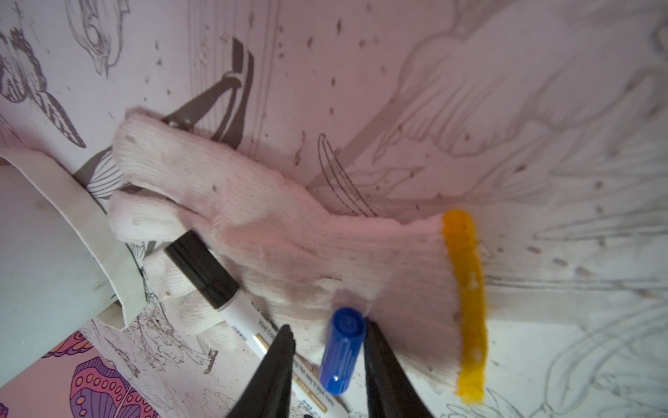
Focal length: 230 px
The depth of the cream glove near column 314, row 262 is 0.09 m.
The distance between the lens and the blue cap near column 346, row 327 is 0.09 m.
